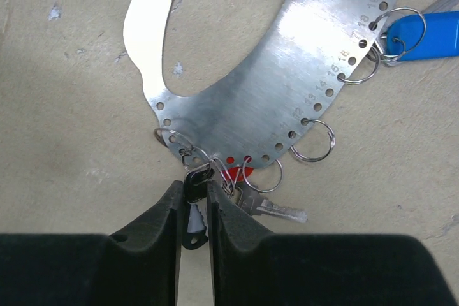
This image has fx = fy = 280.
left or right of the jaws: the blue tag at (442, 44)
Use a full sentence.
To center on the blue tag at (442, 44), the arm must translate right.
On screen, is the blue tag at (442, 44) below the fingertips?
No.
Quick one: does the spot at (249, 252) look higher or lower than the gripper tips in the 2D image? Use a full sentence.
The spot at (249, 252) is lower in the 2D image.
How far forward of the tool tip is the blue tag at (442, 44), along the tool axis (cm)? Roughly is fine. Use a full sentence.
Looking down the gripper's axis, the fingertips are behind the blue tag at (442, 44) by 5 cm.
